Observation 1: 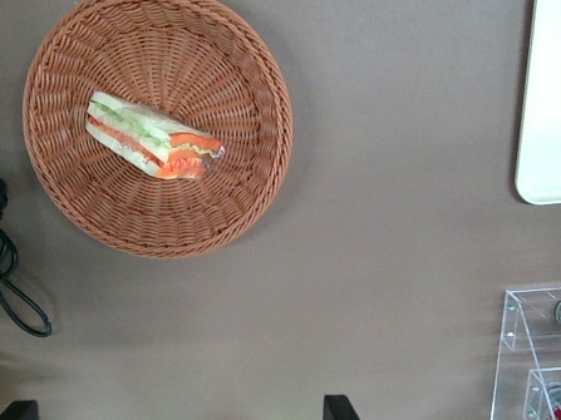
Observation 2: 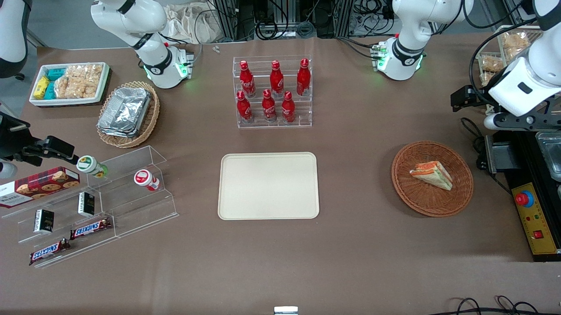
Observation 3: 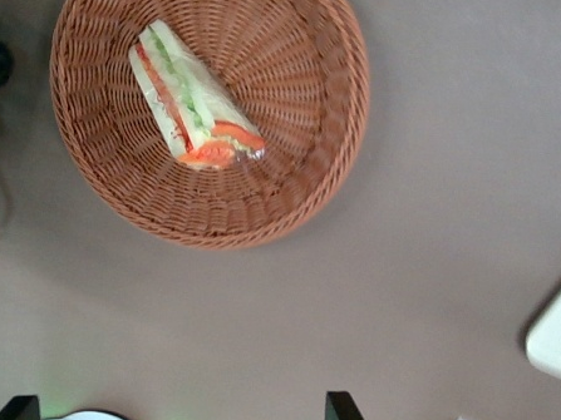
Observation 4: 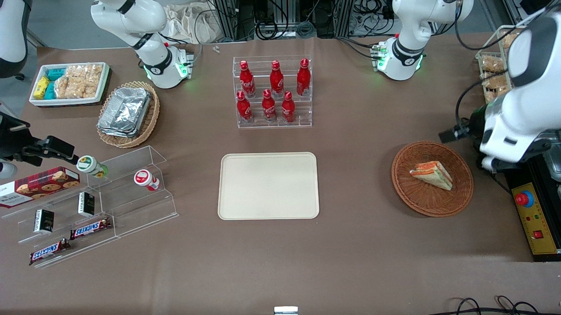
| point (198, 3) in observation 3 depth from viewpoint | 18 inches |
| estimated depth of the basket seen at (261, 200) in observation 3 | 20 inches |
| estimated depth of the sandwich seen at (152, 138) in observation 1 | 18 inches |
